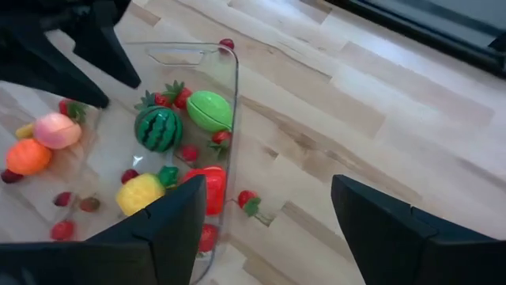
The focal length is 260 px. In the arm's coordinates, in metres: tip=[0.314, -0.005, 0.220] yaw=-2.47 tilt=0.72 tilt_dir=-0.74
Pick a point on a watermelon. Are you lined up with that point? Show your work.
Watermelon: at (159, 128)
Where the gripper would land if lowered straight down: (285, 219)
Error right in the image ~ -0.154 m
Error up in the image ~ 0.107 m
Image right, in the arm's axes = (cos(yaw), sin(yaw)) = (cos(-2.47), sin(-2.47)) = (-0.783, -0.622)
Image up, in the arm's axes = (-sin(yaw), cos(yaw)) = (0.622, -0.783)
Move = error right * image right + error up * image up = -0.154 * (-0.783, -0.622) + 0.107 * (0.622, -0.783) = (0.187, 0.012) m
Goal = tip + move = (0.314, -0.005) + (0.187, 0.012) = (0.501, 0.007) m
Length of the move = sqrt(0.187**2 + 0.012**2) = 0.187 m
Lined up (within 0.02 m)? 0.187 >= 0.02, so no
